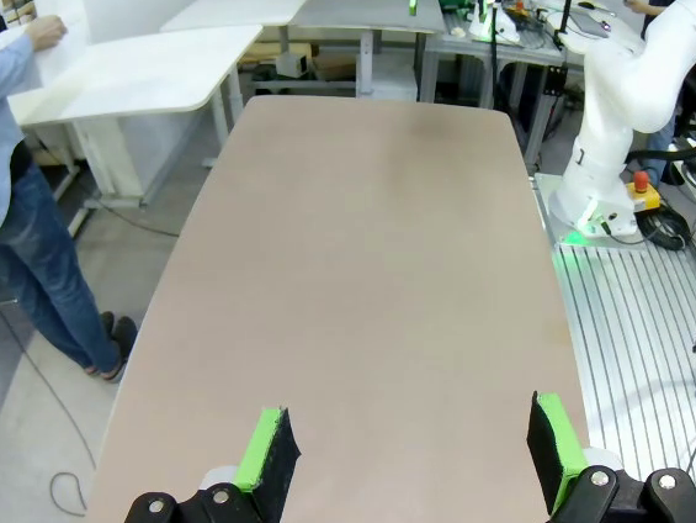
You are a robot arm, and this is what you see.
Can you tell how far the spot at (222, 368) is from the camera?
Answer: 55.5 centimetres
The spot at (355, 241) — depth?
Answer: 75.2 centimetres
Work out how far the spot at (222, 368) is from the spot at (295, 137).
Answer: 58.7 centimetres
